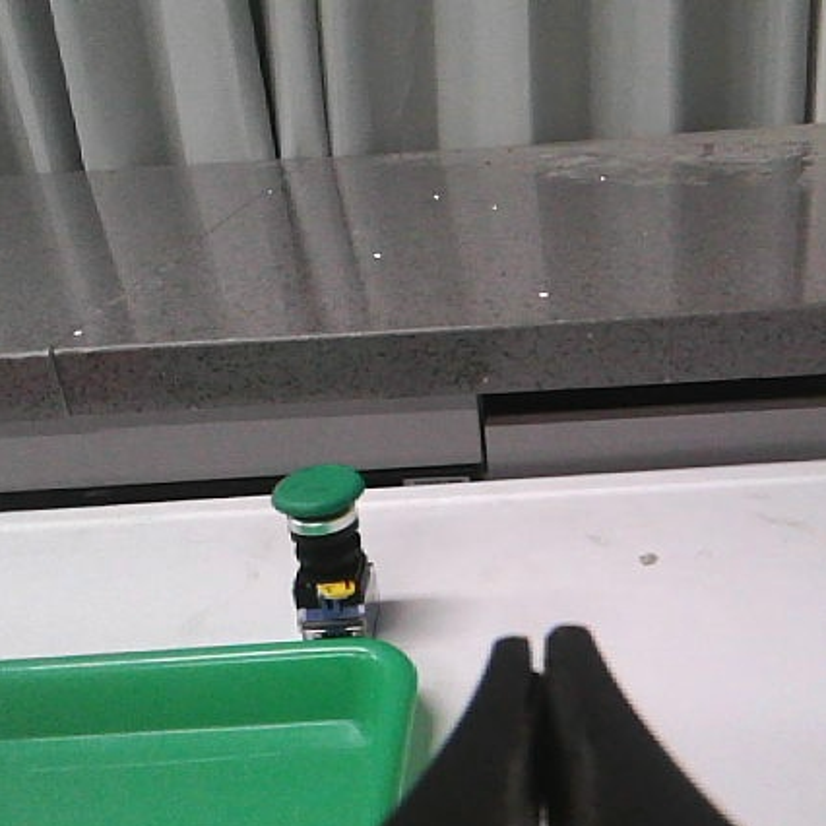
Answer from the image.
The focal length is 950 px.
Q: does the gripper need to shift right to line up with the green button
A: No
Q: How much more forward travel do the fingers need to be level with the green button? Round it. Don't use digits.
A: Twenty-seven centimetres
